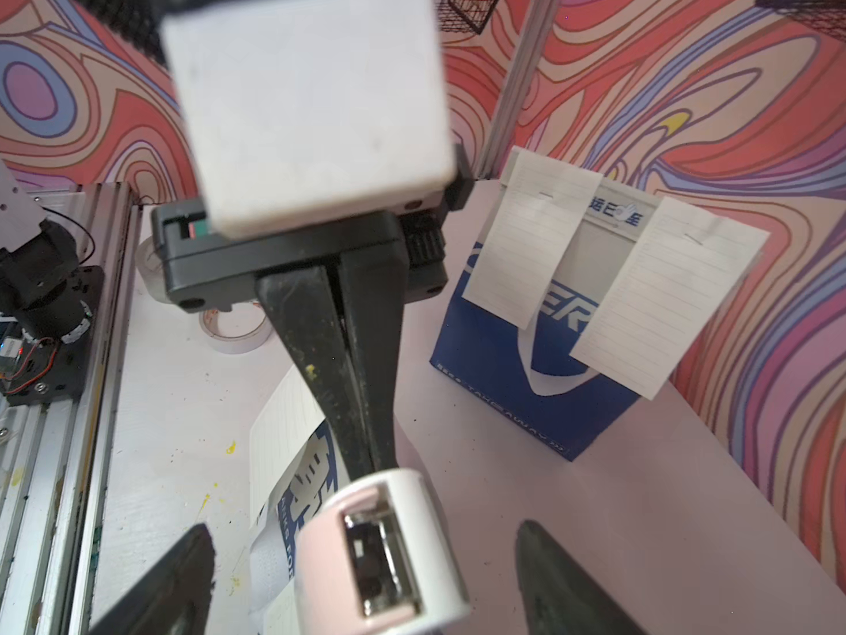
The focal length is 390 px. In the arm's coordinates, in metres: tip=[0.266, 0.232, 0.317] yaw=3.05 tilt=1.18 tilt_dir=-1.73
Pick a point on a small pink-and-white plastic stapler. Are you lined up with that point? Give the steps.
Small pink-and-white plastic stapler: at (379, 564)
Going straight down, the gripper lands at: (371, 543)
Gap right in the picture ≈ 0.001 m
Gap up in the picture ≈ -0.006 m
Picture right, in the arm's axes = (cos(yaw), sin(yaw)) = (cos(3.05), sin(3.05)) = (-0.996, 0.091)
Picture up, in the arm's axes = (-sin(yaw), cos(yaw)) = (-0.091, -0.996)
Move = gap right × picture right + gap up × picture up = 0.001 × (-0.996, 0.091) + (-0.006) × (-0.091, -0.996) = (0.000, 0.006) m
New position = tip + move = (0.266, 0.232) + (0.000, 0.006) = (0.266, 0.238) m
Distance to move = √(0.000² + 0.006²) = 0.006 m
Lined up (within 0.02 m)? 0.006 < 0.02, so yes
